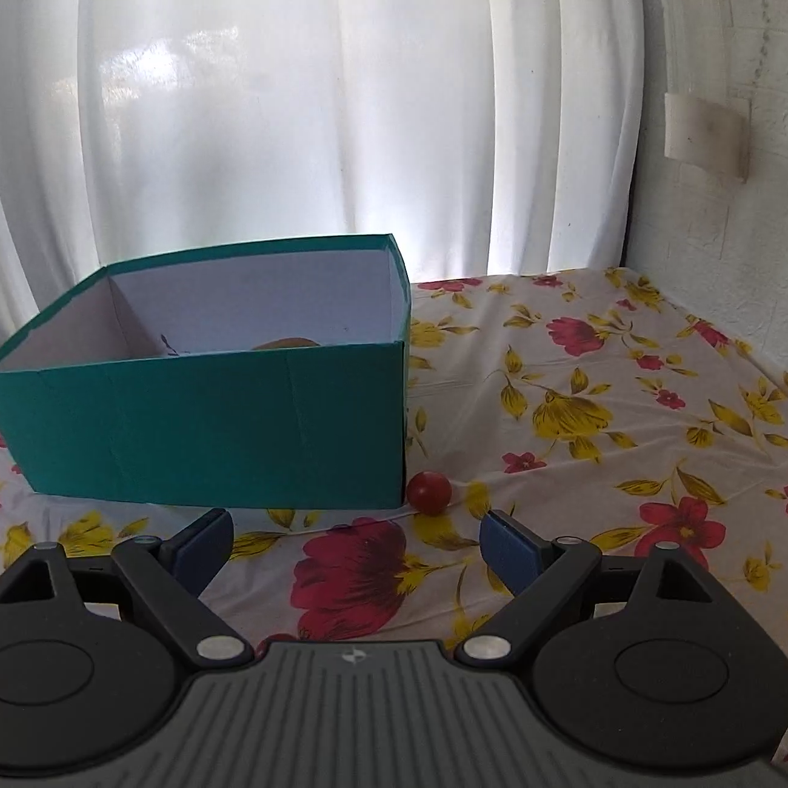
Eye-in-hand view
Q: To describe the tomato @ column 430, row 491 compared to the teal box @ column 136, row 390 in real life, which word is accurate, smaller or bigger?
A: smaller
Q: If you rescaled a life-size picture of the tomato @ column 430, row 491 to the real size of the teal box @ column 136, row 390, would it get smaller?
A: no
